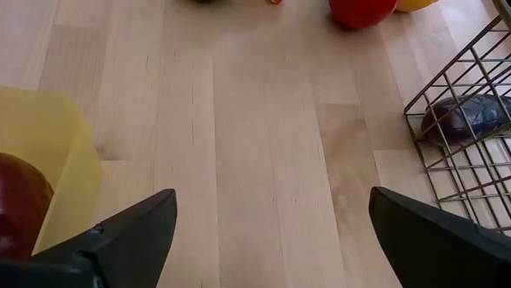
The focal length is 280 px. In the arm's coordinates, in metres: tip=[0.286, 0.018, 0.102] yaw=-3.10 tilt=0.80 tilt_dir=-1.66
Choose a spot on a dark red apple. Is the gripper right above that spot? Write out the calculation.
Dark red apple: at (9, 191)
Where the gripper would land: (235, 246)
Offset right in the image ≈ -0.118 m
Offset up in the image ≈ 0.012 m
Image right, in the arm's axes = (cos(yaw), sin(yaw)) = (cos(-3.10), sin(-3.10)) = (-0.999, -0.042)
Image up, in the arm's axes = (-sin(yaw), cos(yaw)) = (0.042, -0.999)
Move = offset right * image right + offset up * image up = -0.118 * (-0.999, -0.042) + 0.012 * (0.042, -0.999) = (0.118, -0.007) m
Goal = tip + move = (0.286, 0.018) + (0.118, -0.007) = (0.404, 0.011) m
Length of the move = sqrt(0.118^2 + (-0.007)^2) = 0.118 m
Lined up (within 0.02 m)? 0.118 >= 0.02, so no
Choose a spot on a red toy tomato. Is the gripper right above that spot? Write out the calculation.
Red toy tomato: at (358, 13)
Where the gripper would land: (235, 246)
Offset right in the image ≈ 0.114 m
Offset up in the image ≈ 0.217 m
Image right, in the arm's axes = (cos(yaw), sin(yaw)) = (cos(-3.10), sin(-3.10)) = (-0.999, -0.042)
Image up, in the arm's axes = (-sin(yaw), cos(yaw)) = (0.042, -0.999)
Move = offset right * image right + offset up * image up = 0.114 * (-0.999, -0.042) + 0.217 * (0.042, -0.999) = (-0.105, -0.222) m
Goal = tip + move = (0.286, 0.018) + (-0.105, -0.222) = (0.181, -0.204) m
Length of the move = sqrt((-0.105)^2 + (-0.222)^2) = 0.246 m
Lined up (within 0.02 m)? 0.246 >= 0.02, so no
